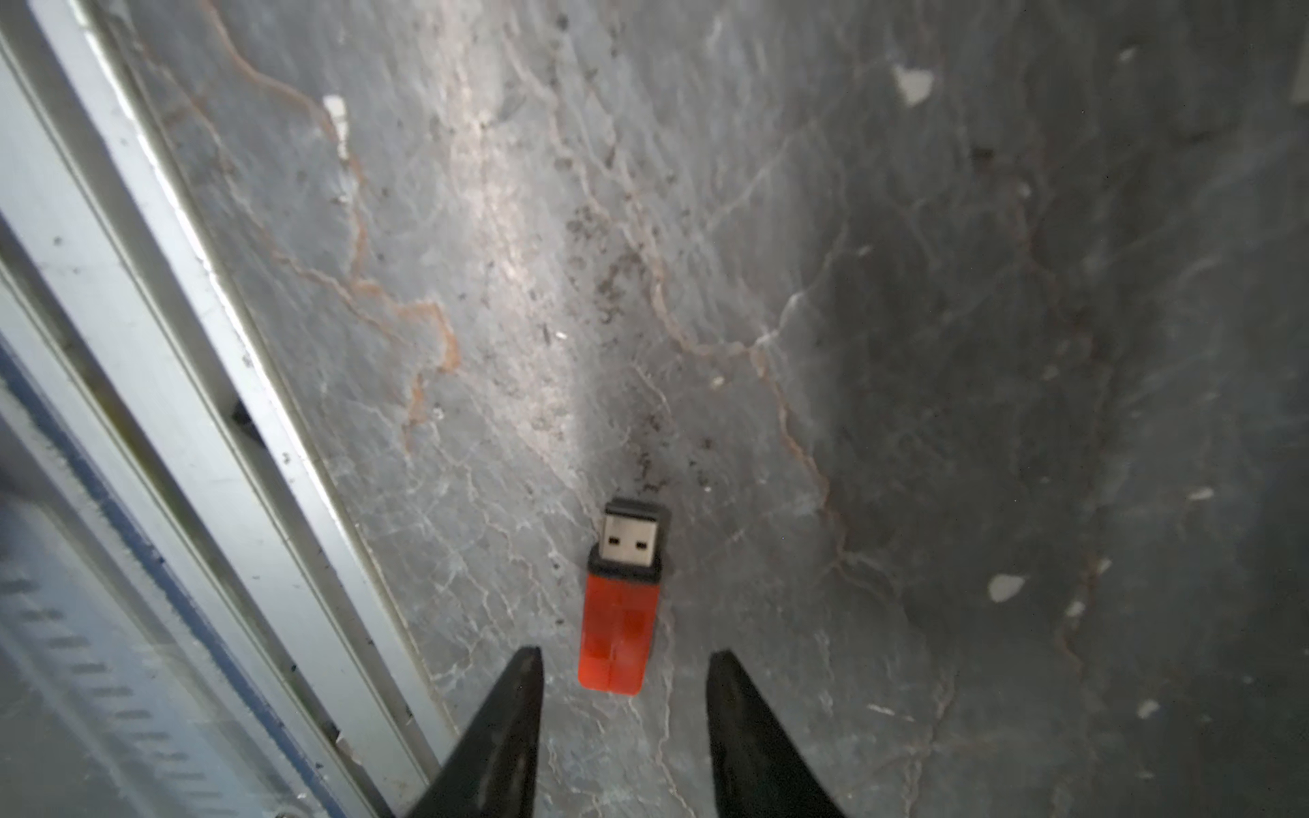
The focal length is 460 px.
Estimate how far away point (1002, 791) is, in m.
0.135
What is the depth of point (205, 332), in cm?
9.8
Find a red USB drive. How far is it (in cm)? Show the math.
Position in the image: (622, 615)
Edge pixels: (585, 591), (658, 601)
Apparent span = √((658 − 585)² + (601 − 591)²) = 74 px
Actual span ≈ 1.7 cm
Distance from the camera = focal length × actual span ÷ apparent span = 460 × 1.7 ÷ 74 = 10.6 cm
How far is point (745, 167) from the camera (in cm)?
7.5
